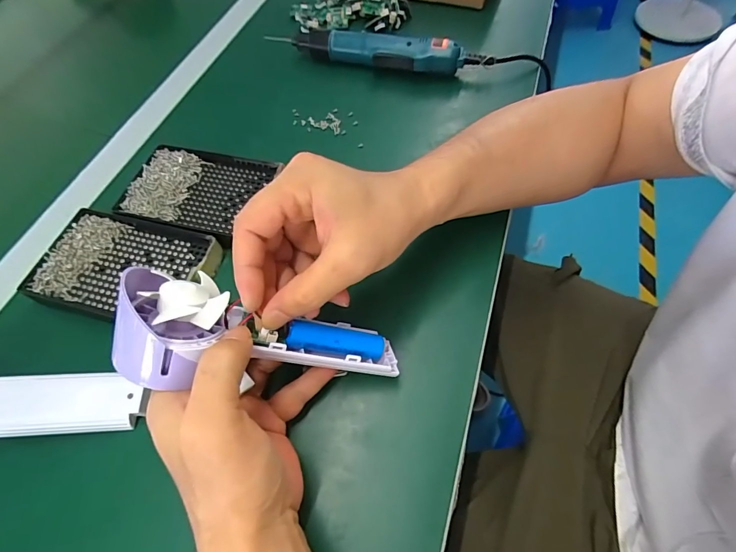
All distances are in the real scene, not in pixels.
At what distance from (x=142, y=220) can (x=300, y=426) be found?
0.751 ft

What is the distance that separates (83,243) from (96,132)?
1.322 ft

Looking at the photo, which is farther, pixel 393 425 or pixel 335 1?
pixel 335 1

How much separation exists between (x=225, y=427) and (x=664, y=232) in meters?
1.270

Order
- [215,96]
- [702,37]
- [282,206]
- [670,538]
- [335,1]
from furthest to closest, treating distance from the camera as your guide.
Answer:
[702,37], [335,1], [215,96], [670,538], [282,206]

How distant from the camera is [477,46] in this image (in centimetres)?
59.8

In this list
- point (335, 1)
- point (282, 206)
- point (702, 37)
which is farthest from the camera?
point (702, 37)

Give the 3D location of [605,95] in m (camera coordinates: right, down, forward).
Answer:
(0.206, -0.157, 0.332)

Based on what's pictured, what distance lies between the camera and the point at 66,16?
47.92 inches

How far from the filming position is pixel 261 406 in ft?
0.842

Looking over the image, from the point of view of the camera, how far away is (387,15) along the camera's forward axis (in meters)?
0.493

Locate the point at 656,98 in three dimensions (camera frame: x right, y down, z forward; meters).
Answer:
(0.231, -0.142, 0.306)

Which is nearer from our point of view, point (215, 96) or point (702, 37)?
point (215, 96)

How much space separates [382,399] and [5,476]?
283 mm

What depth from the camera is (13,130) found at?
0.530 meters

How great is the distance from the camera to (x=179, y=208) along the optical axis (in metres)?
0.353

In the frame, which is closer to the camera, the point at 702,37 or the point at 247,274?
the point at 247,274

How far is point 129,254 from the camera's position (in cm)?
33.3

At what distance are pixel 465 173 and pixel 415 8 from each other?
398 mm

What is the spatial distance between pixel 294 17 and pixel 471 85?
0.271 metres

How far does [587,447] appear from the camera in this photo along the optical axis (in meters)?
0.391

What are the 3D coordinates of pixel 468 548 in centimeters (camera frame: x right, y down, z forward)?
(9.3, 25.2, 35.4)

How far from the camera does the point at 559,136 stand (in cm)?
30.1
